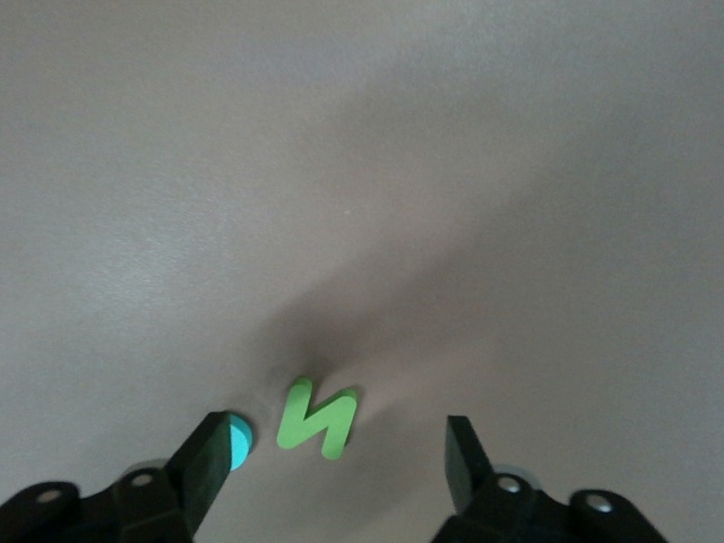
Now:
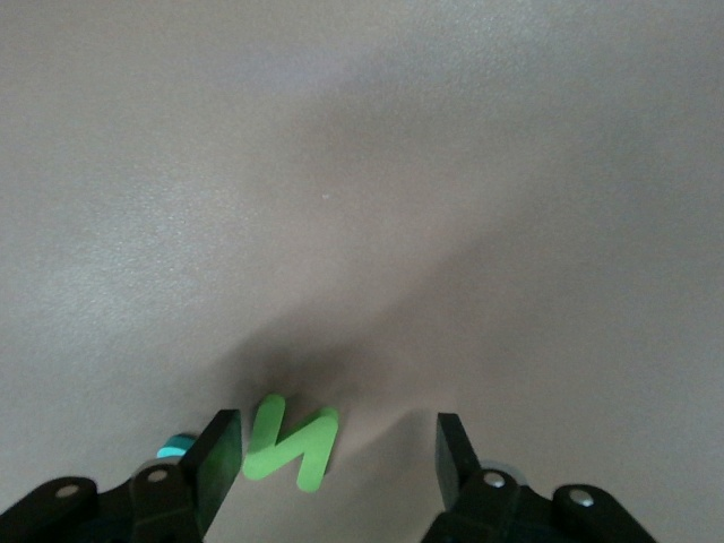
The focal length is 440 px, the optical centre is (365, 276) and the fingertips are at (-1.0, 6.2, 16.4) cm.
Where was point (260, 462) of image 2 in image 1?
[291, 434]
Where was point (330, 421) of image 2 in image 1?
[350, 400]
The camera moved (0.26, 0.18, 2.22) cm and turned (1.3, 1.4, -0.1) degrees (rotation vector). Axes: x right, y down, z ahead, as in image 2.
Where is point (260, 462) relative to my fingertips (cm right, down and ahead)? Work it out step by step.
Match in image 1: (291, 434)
Lens distortion: small
Without the rotation = (291, 434) rotated by (-1.3, -1.4, 0.1) degrees = (279, 446)
Disparity in x = 279 - 260 = 19 px
Pixels from centre = 279 - 365 = -86 px
Depth = (focal length * move right - pixels from centre * move ahead) / disparity = (440 * 0.26 - (-86) * 2.22) / 19 = (114.4 - (-190.92)) / 19 = 305.32 / 19 = 16.1 cm
Right of the camera = (x - centre x) * depth / focal length = (260 - 365) * 16.1 / 440 = -3.8 cm
Down from the camera = (y - centre y) * depth / focal length = (462 - 276) * 16.1 / 440 = 6.8 cm
Offset = (right, down, depth) - fingertips = (-3.8, 6.8, 16.1) - (-1.0, 6.2, 16.4) = (-2.8, 0.6, -0.3) cm
Between the fingers? maybe
